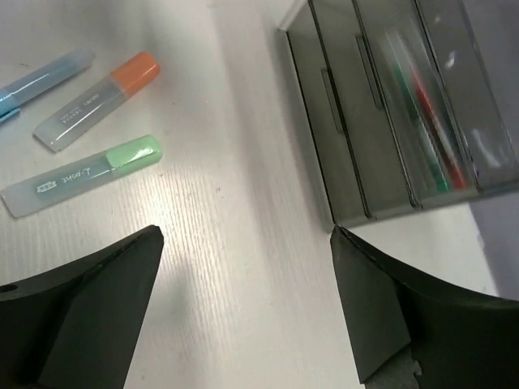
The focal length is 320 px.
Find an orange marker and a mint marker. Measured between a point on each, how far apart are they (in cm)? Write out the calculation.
Orange marker: pixel (79, 115), depth ≈ 25.1 cm
Mint marker: pixel (29, 196), depth ≈ 22.8 cm
Difference in the image plane ≈ 6.9 cm
Depth difference = 25.1 − 22.8 = 2.3 cm
Distance = √(difference in the image plane² + depth difference²) = √(6.9² + 2.3²) = 7.3 cm
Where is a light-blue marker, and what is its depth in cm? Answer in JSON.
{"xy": [24, 89], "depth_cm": 23.7}
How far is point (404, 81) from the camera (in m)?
0.26
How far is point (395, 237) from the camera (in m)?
0.38
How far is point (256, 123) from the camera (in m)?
0.33
